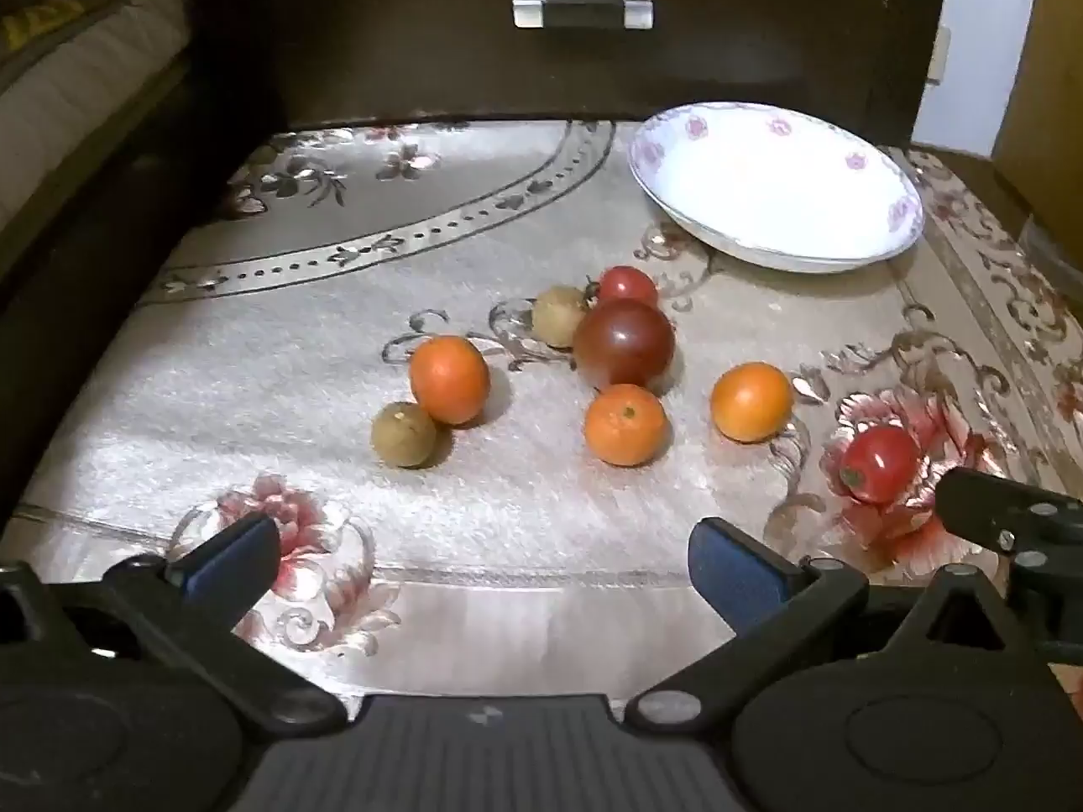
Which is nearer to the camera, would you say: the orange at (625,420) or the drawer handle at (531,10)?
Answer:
The orange
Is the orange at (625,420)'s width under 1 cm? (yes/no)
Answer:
No
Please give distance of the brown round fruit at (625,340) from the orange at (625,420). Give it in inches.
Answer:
1.3 in
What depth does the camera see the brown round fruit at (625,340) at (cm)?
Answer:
23.7 cm
